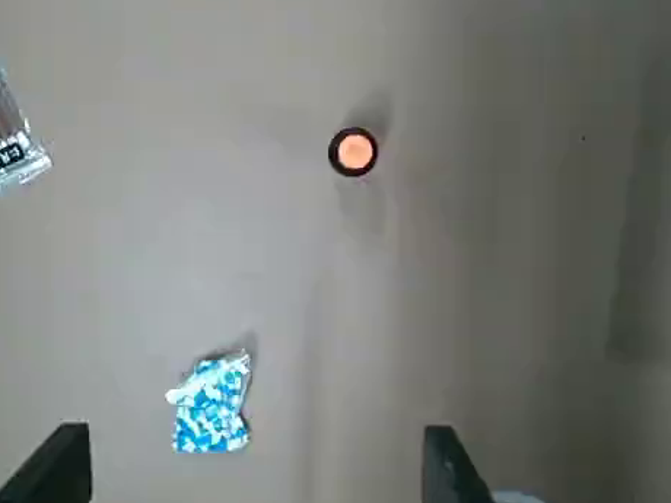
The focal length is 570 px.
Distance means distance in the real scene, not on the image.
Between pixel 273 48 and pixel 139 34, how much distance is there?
13.6cm

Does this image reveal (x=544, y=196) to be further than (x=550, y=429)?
No

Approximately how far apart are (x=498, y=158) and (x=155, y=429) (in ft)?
1.541

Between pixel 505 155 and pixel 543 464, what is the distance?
1.121 ft

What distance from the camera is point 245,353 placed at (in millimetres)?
597

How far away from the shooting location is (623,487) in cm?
64.7

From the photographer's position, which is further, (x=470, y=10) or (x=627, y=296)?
(x=627, y=296)

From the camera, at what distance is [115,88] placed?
0.560 metres

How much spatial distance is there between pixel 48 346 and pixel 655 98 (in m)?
0.682

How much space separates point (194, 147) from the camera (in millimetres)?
572

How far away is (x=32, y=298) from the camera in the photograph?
59.1 cm

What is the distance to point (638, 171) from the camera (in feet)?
1.949

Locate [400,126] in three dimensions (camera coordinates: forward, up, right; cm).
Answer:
(57.7, 12.6, 6.4)

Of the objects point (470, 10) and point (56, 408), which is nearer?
point (470, 10)

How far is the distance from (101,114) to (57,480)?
51.8cm

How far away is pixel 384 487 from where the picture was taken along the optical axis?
638 mm

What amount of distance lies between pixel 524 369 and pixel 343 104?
34.0cm

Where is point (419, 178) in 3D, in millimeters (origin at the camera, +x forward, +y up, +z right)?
(586, 74, 84)

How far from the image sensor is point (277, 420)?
0.621 metres

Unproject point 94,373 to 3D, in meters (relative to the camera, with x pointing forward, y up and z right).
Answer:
(0.606, -0.136, -0.268)

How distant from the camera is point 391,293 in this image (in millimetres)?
604
